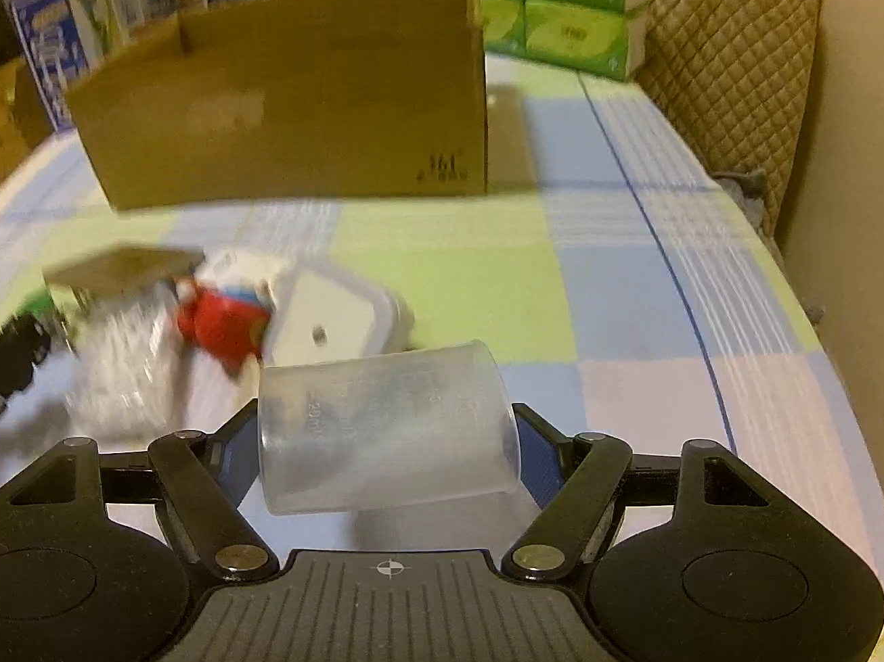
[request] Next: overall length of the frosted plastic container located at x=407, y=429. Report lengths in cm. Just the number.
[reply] 6.3
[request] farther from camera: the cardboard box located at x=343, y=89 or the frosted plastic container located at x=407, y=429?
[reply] cardboard box
